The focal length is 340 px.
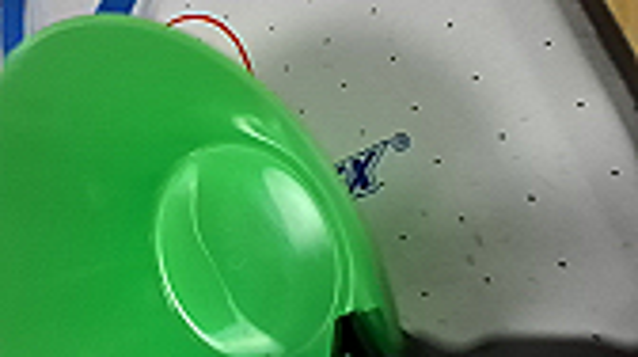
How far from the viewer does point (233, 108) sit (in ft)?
0.40

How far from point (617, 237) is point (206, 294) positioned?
0.17 meters

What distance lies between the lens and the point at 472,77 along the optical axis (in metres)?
0.13

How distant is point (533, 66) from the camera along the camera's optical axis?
0.396 feet

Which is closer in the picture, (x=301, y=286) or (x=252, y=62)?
(x=301, y=286)

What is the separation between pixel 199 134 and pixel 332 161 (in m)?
0.06

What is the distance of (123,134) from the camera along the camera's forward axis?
139 millimetres

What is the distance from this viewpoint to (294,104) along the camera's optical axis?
0.16 m

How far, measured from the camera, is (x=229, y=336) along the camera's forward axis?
0.16m

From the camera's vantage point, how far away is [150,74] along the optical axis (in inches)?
4.38

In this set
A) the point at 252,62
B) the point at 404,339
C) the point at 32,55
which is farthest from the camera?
the point at 252,62

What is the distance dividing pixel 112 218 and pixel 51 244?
0.96 inches

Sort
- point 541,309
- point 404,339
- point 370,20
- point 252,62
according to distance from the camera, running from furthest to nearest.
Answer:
1. point 252,62
2. point 370,20
3. point 541,309
4. point 404,339

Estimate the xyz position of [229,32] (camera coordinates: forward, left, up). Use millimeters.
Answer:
(171, 44, 73)

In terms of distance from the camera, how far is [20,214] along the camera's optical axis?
5.36 inches

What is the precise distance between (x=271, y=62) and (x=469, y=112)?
90 mm

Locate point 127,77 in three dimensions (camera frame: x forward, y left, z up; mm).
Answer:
(114, 63, 33)

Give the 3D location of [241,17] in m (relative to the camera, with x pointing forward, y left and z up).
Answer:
(0.168, 0.038, 0.079)

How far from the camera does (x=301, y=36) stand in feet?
0.51

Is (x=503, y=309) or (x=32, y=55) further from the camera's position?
(x=503, y=309)

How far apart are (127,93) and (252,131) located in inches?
1.79

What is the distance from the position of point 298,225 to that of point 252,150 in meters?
0.04
